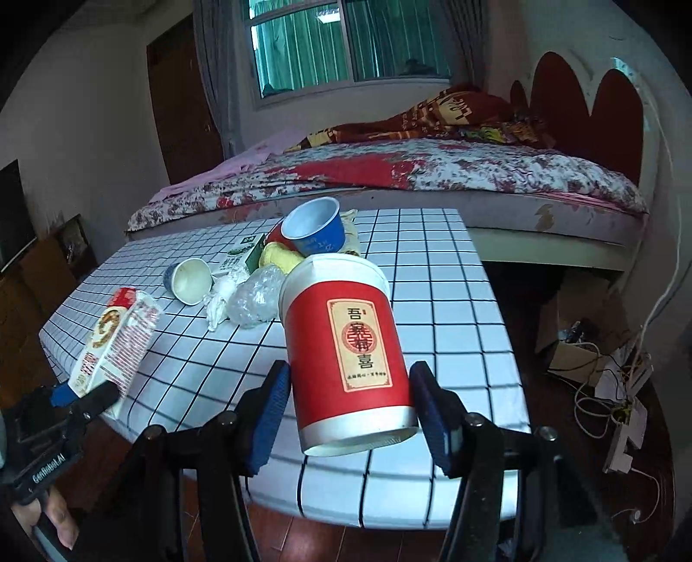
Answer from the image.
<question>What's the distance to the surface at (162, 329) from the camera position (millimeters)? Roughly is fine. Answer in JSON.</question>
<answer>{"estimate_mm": 326}</answer>
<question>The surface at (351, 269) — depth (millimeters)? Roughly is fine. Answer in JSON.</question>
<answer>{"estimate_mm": 121}</answer>
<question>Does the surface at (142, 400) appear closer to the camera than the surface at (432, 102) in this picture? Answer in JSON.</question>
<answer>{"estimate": true}</answer>
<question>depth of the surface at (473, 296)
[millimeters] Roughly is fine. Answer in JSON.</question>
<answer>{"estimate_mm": 282}</answer>
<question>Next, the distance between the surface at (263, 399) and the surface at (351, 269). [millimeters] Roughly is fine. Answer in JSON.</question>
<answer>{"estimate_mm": 68}</answer>
